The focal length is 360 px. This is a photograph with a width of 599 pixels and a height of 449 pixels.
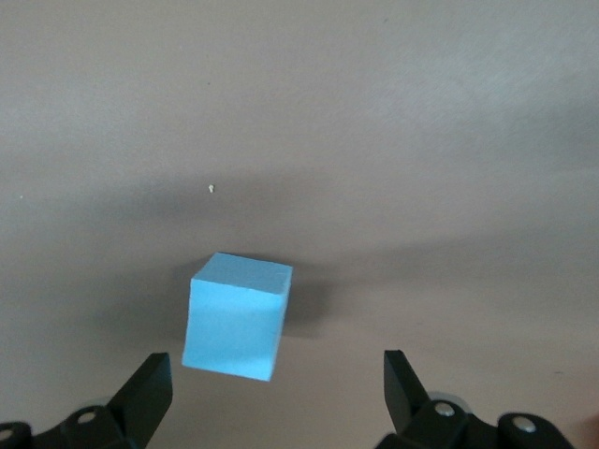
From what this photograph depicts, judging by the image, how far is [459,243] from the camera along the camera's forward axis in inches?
10.38

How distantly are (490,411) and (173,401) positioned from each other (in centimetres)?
26.4

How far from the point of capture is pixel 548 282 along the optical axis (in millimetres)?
266

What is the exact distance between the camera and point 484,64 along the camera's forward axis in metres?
0.237

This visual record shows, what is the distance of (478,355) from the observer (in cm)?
28.2

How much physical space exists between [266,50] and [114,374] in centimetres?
28.6

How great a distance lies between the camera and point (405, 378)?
12.3cm

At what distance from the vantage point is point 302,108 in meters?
0.249

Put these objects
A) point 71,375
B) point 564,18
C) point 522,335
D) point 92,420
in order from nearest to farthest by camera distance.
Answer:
1. point 92,420
2. point 564,18
3. point 522,335
4. point 71,375

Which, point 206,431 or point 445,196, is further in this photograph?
point 206,431

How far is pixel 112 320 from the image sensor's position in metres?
0.292

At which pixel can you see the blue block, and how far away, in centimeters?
(238, 315), 22.4 centimeters

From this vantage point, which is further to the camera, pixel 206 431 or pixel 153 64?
pixel 206 431

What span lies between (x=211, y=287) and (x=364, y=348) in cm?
13.7

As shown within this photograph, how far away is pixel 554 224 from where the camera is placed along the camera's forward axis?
25.7cm

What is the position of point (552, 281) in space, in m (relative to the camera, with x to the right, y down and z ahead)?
(0.186, 0.041, 0.266)

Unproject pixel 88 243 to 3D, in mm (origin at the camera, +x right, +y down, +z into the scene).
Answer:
(-166, 14, 279)

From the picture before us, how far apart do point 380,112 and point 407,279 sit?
0.403 feet
